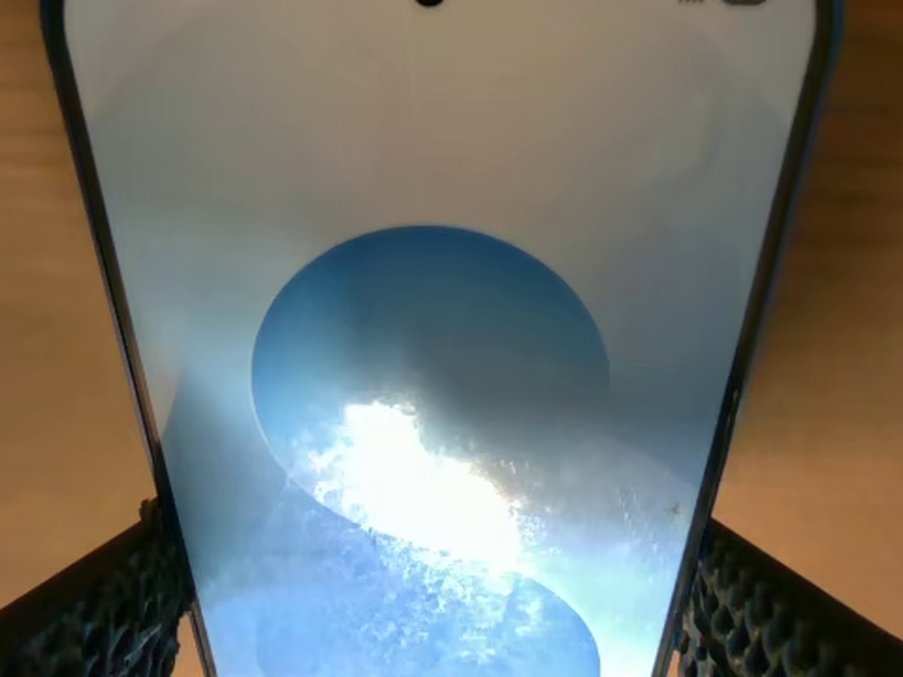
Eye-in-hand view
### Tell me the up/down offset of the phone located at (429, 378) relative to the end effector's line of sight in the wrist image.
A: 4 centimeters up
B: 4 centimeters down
A: 4 centimeters up

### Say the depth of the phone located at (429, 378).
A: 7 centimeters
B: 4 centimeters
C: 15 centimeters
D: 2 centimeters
A: 7 centimeters

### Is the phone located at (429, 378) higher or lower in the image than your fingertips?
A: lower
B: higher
B: higher

